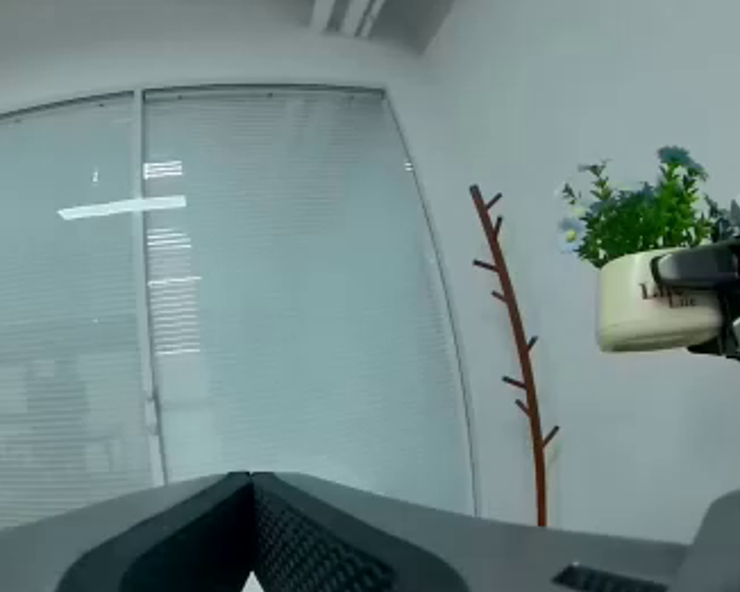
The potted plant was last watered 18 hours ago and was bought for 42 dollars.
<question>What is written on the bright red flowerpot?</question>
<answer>The pot is cream, not red; it reads "Life".</answer>
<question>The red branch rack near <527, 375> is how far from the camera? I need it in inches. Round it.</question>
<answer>approximately 41 inches</answer>
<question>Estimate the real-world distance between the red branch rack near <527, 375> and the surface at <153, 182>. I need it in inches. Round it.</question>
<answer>approximately 49 inches</answer>
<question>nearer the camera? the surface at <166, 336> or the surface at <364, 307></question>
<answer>the surface at <166, 336></answer>
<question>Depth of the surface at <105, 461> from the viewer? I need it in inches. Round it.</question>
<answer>approximately 26 inches</answer>
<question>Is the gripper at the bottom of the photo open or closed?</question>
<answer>It looks closed, with the tips of its fingers touching.</answer>
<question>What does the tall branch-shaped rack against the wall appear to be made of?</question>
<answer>It looks like it is made of wood.</answer>
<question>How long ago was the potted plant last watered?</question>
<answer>18 hours ago</answer>
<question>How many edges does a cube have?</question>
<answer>12 edges</answer>
